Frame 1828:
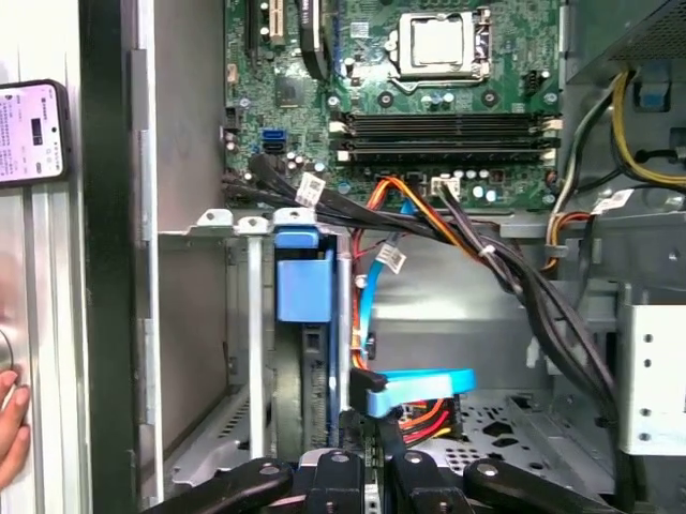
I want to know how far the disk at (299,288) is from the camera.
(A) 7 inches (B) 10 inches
(A) 7 inches

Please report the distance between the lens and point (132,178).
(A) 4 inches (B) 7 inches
(B) 7 inches

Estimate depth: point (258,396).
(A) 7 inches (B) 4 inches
(A) 7 inches

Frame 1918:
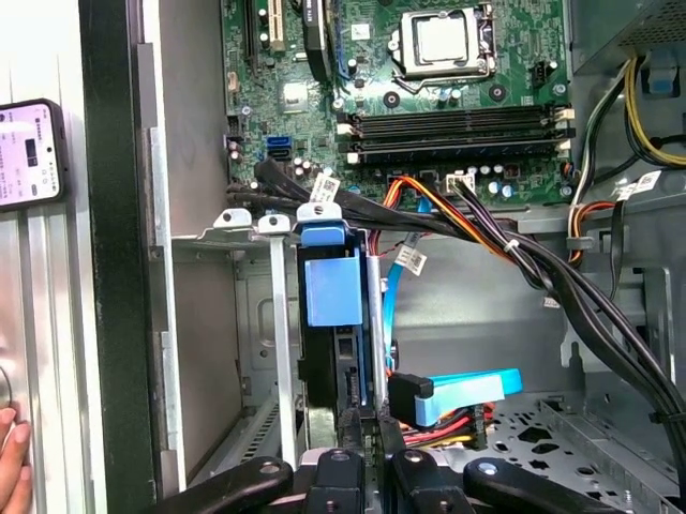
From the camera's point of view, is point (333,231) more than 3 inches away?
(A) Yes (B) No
(A) Yes

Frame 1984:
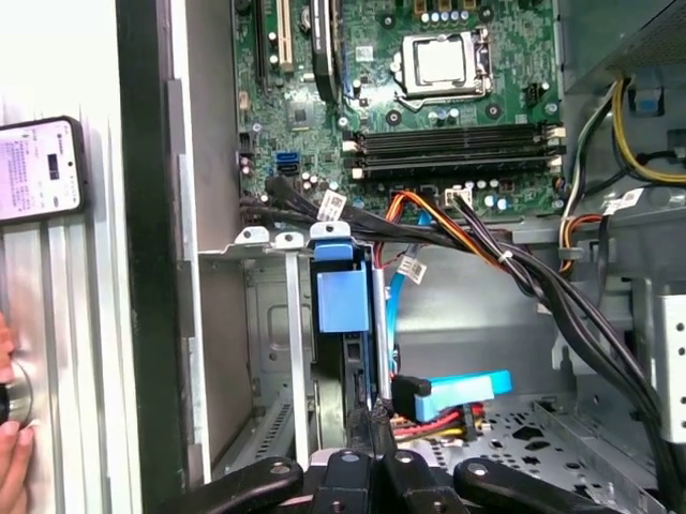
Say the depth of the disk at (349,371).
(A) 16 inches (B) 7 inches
(B) 7 inches

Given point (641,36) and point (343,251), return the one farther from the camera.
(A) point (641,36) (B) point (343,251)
(A) point (641,36)

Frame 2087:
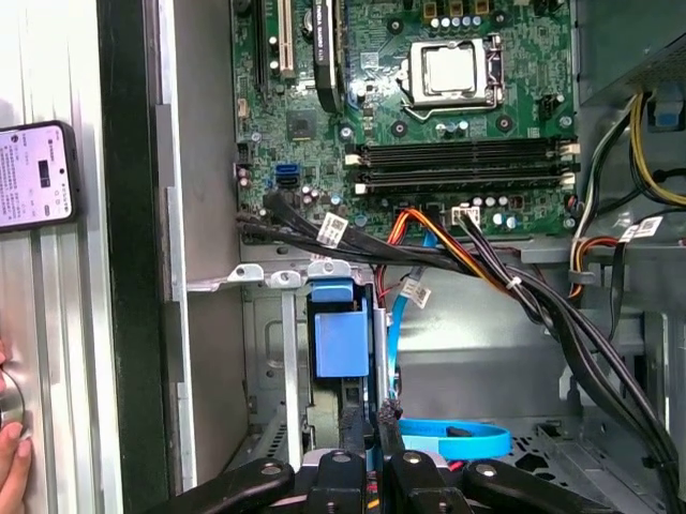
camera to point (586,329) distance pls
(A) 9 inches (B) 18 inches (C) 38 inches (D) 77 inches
(A) 9 inches

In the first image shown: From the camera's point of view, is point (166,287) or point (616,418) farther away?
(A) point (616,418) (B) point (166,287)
(B) point (166,287)

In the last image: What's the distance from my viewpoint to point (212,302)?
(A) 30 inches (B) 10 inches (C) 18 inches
(B) 10 inches

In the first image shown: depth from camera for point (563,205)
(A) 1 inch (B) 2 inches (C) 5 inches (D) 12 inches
(D) 12 inches

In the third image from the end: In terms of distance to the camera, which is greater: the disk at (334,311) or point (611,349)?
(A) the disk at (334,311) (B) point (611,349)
(B) point (611,349)

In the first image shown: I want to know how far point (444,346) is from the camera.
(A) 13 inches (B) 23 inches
(A) 13 inches

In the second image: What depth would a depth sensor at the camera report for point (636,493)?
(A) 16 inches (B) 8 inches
(B) 8 inches

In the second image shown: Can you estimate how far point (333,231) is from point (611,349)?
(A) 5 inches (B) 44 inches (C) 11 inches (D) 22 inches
(A) 5 inches

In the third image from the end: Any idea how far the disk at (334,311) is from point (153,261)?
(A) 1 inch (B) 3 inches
(B) 3 inches

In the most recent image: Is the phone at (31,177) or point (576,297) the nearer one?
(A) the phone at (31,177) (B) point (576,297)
(B) point (576,297)

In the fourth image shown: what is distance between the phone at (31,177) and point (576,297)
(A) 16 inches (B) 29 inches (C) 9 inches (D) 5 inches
(A) 16 inches

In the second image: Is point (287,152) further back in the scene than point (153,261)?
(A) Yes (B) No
(A) Yes

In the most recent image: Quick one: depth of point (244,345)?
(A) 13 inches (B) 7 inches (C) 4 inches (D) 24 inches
(A) 13 inches

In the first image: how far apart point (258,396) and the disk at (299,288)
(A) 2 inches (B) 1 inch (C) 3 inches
(A) 2 inches

